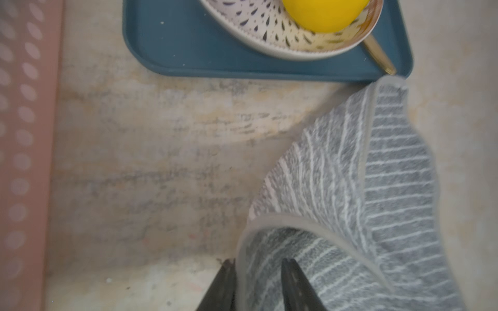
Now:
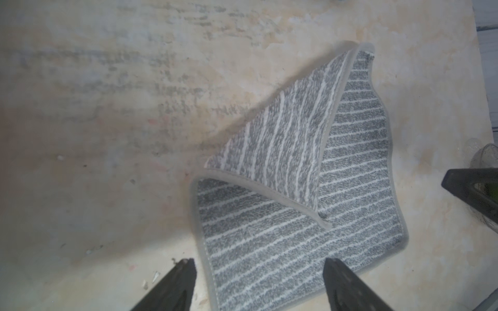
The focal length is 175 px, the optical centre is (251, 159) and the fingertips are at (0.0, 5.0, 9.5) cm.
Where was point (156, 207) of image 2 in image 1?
out of view
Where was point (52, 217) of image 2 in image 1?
out of view
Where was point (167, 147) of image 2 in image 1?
[204, 263]
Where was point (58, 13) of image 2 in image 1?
[126, 142]
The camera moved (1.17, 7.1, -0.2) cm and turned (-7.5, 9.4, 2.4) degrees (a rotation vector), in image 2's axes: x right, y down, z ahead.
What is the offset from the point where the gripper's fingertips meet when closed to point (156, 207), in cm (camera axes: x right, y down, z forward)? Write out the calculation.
Same point in image 1: out of view, so can't triangulate
Estimated depth ≈ 13.6 cm
Right of the camera ≈ -7.5 cm
Down from the camera ≈ 3.5 cm
From the fingertips = (right, down, depth) - fingertips = (-7.5, 3.5, 13.6) - (0.0, 5.0, 9.5) = (-7.5, -1.5, 4.1) cm
If I closed now, would that point be between the fingertips? no
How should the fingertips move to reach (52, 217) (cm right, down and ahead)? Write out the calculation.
Same point in image 1: out of view, so can't triangulate
Estimated depth ≈ 11.4 cm
Right of the camera ≈ -13.1 cm
Down from the camera ≈ 3.5 cm
From the fingertips = (right, down, depth) - fingertips = (-13.1, 3.5, 11.4) - (0.0, 5.0, 9.5) = (-13.1, -1.5, 1.9) cm
If I closed now, would that point be between the fingertips? no
